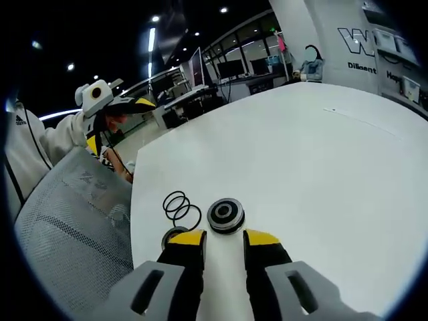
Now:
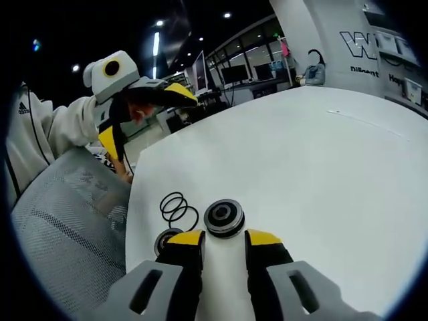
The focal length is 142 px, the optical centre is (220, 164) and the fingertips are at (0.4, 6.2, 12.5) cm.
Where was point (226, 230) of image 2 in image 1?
[228, 227]
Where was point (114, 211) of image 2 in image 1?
[114, 210]
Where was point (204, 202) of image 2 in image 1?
[207, 201]
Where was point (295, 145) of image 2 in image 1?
[293, 144]
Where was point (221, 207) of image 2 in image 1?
[222, 206]
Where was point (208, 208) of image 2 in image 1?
[210, 207]
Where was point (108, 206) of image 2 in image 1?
[109, 204]
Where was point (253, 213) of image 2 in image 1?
[252, 211]
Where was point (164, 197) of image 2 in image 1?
[167, 196]
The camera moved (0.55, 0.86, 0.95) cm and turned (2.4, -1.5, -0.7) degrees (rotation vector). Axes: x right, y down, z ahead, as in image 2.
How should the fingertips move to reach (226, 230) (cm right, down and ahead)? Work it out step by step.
Same point in image 1: (228, 227)
Lens distortion: small
Corrected for the turn = (228, 227) rotated by (-2.4, 1.5, 0.7) degrees = (231, 234)
Parallax in x = 231 - 226 = 5 px, too small to triangulate
Depth: about 12.3 cm
Right of the camera: about 0.6 cm
Down from the camera: about 6.3 cm
Offset = (right, down, depth) - fingertips = (0.6, 6.3, 12.3) - (0.4, 6.2, 12.5) = (0.2, 0.1, -0.2) cm
Would the fingertips close on that exact spot? yes
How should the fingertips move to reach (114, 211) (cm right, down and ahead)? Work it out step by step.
Same point in image 1: (114, 210)
Lens distortion: too large to triangulate
Depth: about 21.5 cm
Right of the camera: about -21.5 cm
Down from the camera: about 9.6 cm
Offset = (right, down, depth) - fingertips = (-21.5, 9.6, 21.5) - (0.4, 6.2, 12.5) = (-21.9, 3.4, 9.0) cm
Would the fingertips close on that exact spot? no
